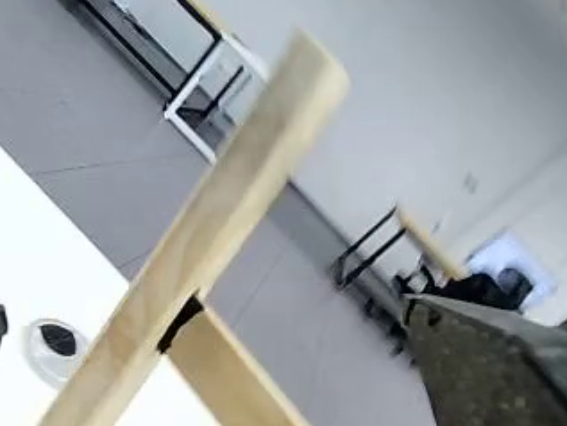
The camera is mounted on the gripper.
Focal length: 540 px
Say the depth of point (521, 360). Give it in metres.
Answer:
0.069 m
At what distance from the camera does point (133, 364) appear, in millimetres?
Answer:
202 mm
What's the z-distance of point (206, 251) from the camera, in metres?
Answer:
0.191 m
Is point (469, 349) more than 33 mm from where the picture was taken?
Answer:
Yes
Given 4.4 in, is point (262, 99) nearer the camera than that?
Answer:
No
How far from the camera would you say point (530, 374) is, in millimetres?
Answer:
67 mm
